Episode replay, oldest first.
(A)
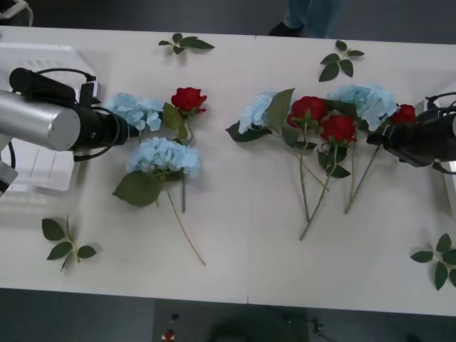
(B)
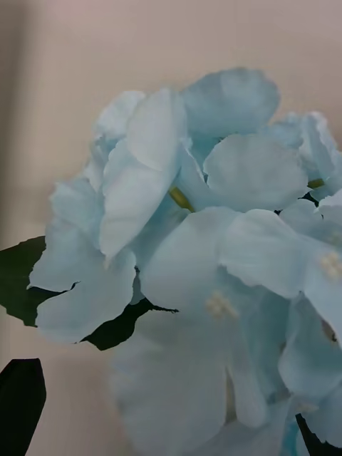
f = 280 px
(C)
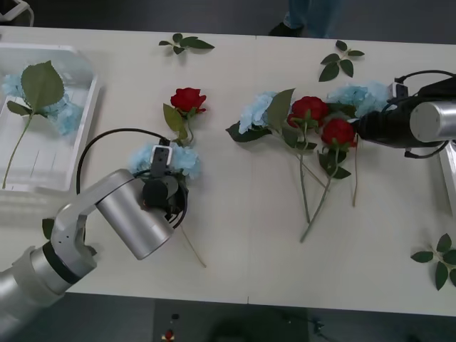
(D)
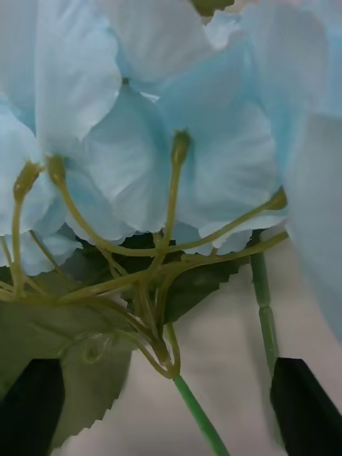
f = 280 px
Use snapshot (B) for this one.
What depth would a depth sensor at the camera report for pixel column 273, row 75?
17.0 cm
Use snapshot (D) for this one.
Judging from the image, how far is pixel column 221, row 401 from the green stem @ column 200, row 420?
1.3 cm
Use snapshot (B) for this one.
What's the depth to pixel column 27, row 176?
14.7 cm
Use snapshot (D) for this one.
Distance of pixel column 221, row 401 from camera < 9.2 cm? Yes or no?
No
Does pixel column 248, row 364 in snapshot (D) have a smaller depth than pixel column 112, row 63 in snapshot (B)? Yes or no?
Yes
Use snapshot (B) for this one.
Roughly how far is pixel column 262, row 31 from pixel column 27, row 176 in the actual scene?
16.4 cm
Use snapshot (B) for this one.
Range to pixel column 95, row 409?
15.2 cm
